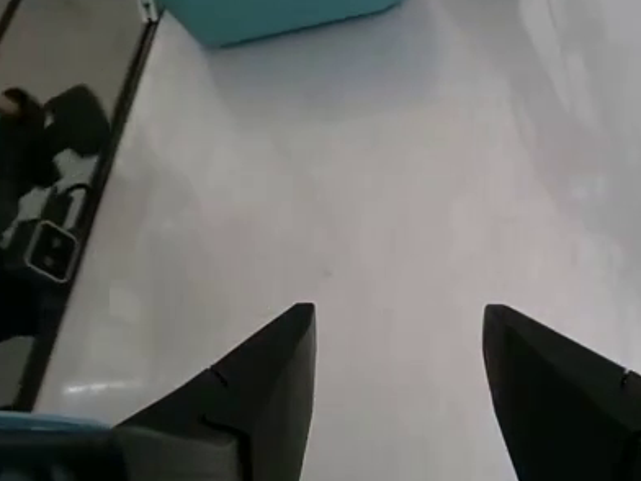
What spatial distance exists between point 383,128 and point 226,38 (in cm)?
19.7

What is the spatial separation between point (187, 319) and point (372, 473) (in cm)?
18.5

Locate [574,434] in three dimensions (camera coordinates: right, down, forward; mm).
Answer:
(34, 26, 69)

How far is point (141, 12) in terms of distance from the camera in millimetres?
665

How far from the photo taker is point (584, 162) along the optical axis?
389mm

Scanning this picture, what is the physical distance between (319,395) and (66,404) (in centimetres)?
20.2

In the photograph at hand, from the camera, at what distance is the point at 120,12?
68.8cm

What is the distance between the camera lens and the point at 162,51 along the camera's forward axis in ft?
1.947

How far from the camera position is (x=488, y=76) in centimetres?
45.2

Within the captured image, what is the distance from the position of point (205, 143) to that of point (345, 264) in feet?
0.651

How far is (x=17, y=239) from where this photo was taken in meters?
0.439

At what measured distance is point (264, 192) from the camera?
0.461 metres

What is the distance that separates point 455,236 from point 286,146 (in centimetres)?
17.7

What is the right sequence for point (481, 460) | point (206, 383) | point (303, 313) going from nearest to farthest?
point (206, 383)
point (303, 313)
point (481, 460)

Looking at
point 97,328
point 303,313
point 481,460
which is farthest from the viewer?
point 97,328

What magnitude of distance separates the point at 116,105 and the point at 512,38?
0.404m

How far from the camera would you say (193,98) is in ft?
1.775

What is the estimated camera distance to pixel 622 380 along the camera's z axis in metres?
0.069

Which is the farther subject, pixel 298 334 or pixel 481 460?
pixel 481 460

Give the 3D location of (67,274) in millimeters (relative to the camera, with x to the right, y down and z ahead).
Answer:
(-214, 28, 461)

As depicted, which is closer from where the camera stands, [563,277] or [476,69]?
[563,277]

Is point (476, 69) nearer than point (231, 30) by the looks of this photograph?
Yes

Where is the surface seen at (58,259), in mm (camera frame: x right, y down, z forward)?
(-219, 16, 454)
